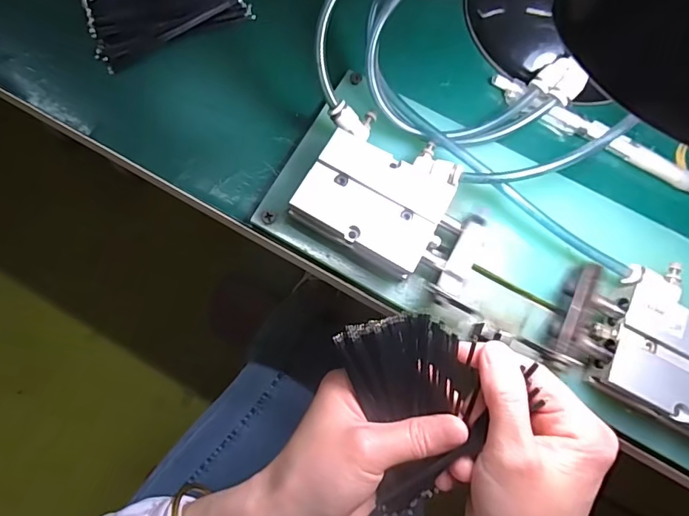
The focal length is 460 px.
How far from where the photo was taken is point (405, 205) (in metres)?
0.25

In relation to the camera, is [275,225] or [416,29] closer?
[275,225]

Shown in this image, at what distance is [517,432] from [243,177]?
0.19 m

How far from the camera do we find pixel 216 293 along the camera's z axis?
0.99m

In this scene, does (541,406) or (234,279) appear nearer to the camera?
(541,406)

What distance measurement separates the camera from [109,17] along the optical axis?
0.905ft

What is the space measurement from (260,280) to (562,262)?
0.79m

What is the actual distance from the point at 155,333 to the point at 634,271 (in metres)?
0.90

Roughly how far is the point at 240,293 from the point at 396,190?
2.599 feet

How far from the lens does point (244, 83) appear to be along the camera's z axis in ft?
0.93

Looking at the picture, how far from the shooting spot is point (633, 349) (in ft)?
0.80

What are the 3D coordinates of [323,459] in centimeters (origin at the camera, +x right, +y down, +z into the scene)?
(-1.1, 9.8, 23.3)

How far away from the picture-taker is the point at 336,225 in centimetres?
24.2

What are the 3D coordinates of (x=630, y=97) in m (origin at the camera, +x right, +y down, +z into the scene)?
(0.085, -0.049, 0.143)

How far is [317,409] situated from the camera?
10.09 inches

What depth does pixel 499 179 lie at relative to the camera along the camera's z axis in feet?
0.84

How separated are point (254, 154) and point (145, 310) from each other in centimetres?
78.2

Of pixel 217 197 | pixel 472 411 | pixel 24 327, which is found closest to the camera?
pixel 472 411

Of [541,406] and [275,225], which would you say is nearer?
[541,406]

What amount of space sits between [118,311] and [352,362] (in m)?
0.83

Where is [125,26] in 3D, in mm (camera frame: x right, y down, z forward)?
(-142, -150, 276)

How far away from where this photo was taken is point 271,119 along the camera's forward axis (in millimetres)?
281

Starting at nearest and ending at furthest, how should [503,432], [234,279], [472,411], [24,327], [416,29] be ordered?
1. [503,432]
2. [472,411]
3. [416,29]
4. [234,279]
5. [24,327]
